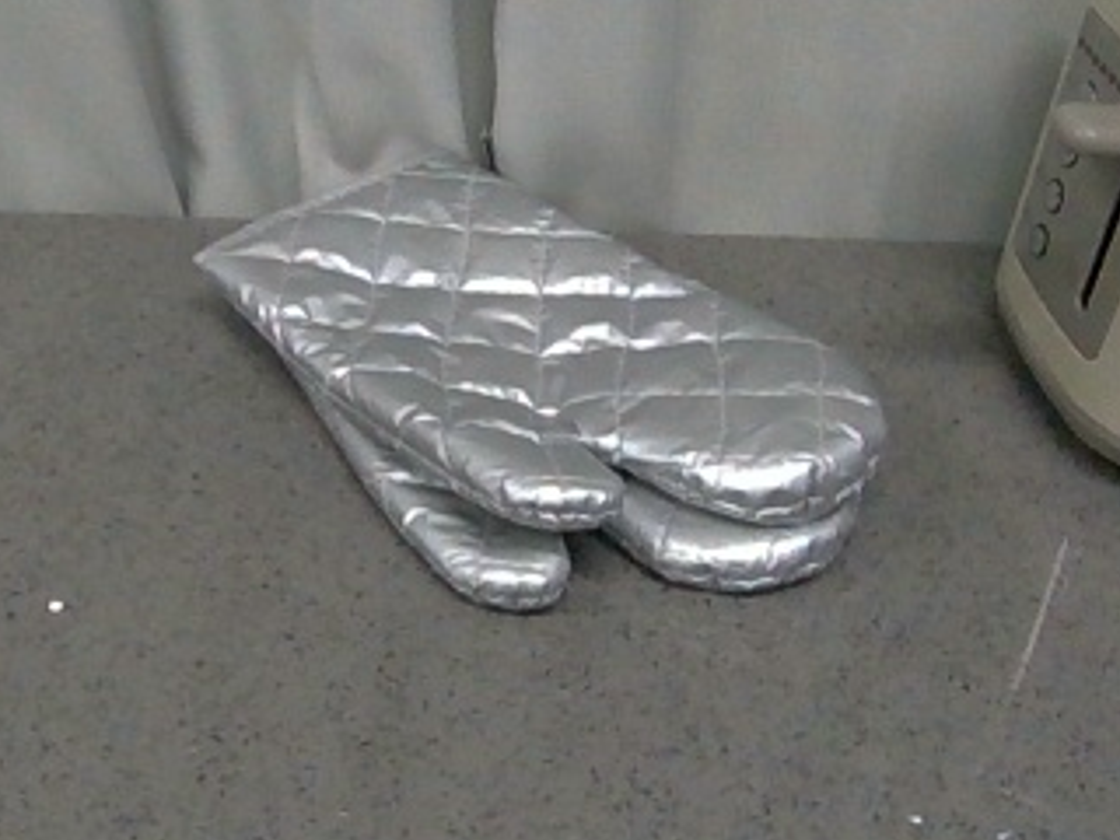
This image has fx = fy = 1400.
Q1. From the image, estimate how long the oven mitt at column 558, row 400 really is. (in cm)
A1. Around 28.4 cm.

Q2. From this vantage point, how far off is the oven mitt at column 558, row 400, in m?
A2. Around 0.529 m.

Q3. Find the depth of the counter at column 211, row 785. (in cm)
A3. Around 41.6 cm.

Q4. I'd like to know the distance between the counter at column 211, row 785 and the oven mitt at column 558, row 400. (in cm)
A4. Around 19.2 cm.

